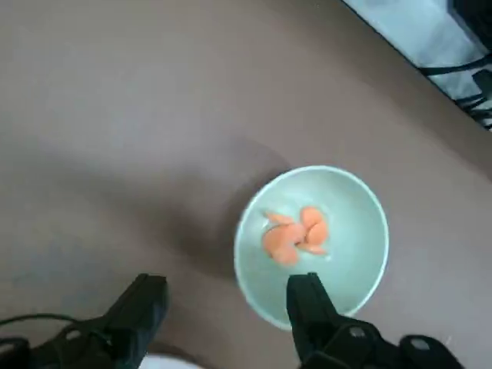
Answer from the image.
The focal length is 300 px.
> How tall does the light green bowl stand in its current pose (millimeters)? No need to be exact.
58 mm.
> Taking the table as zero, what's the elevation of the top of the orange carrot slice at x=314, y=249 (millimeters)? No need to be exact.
16 mm.
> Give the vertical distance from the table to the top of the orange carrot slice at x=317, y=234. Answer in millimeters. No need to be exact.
16 mm.
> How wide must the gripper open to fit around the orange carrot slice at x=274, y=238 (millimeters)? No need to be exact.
22 mm.
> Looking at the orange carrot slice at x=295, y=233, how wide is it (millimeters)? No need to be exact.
18 mm.
